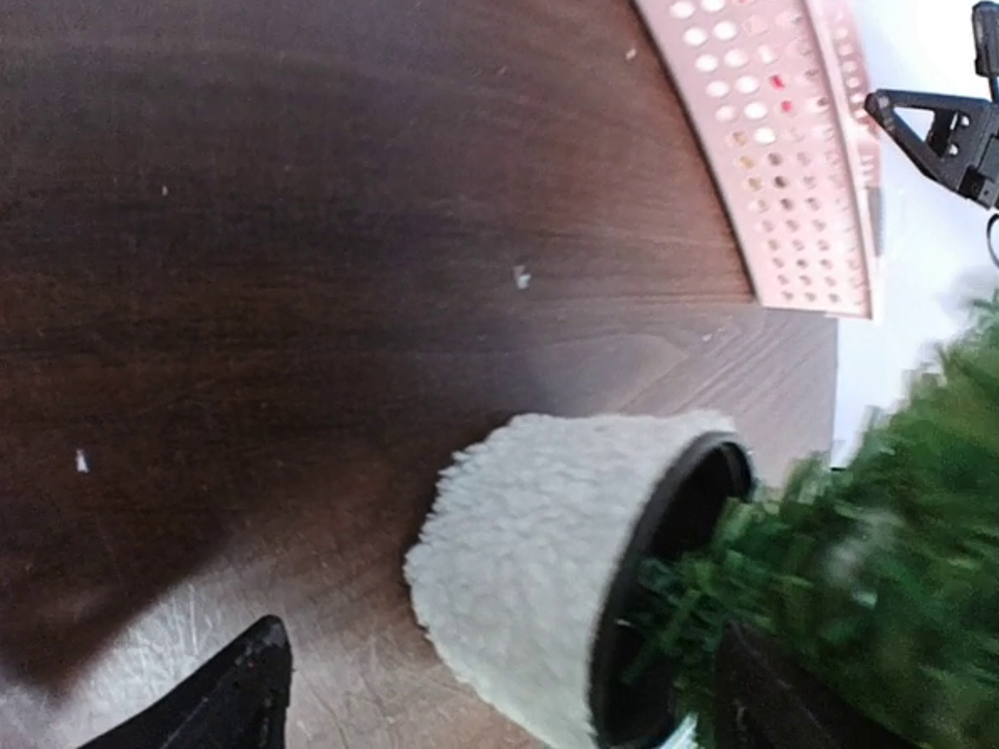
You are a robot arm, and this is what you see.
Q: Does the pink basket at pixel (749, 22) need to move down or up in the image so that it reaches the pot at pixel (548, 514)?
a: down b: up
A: a
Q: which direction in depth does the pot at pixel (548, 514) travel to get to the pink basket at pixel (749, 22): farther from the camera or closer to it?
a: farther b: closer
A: a
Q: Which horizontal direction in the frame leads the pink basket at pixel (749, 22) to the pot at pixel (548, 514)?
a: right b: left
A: b
